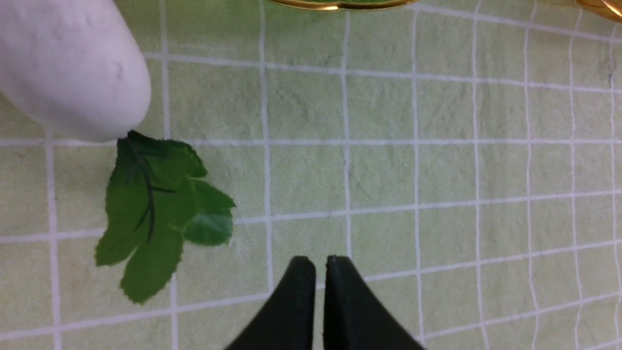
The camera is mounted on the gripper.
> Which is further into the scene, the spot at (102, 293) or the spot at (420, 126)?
The spot at (420, 126) is the farther one.
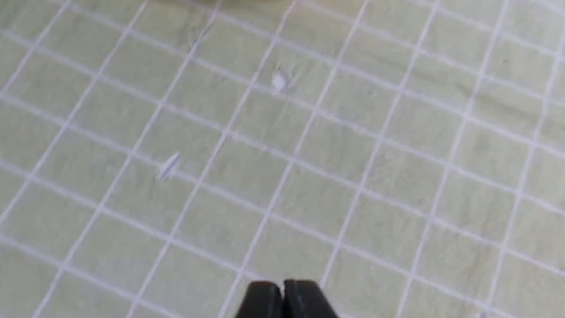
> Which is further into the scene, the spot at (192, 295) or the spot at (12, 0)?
The spot at (12, 0) is the farther one.
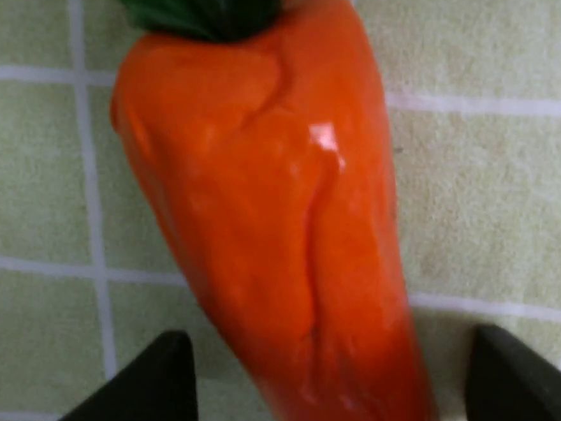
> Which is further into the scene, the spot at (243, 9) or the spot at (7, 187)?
The spot at (7, 187) is the farther one.
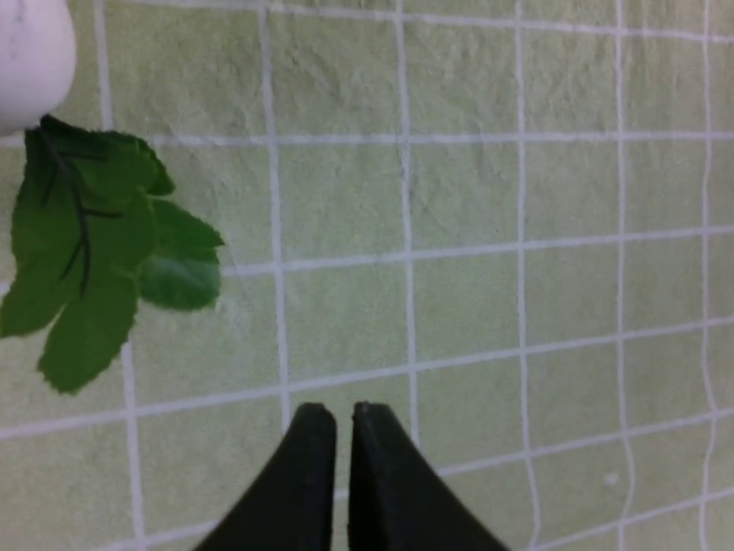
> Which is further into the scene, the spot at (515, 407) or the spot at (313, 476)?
The spot at (515, 407) is the farther one.
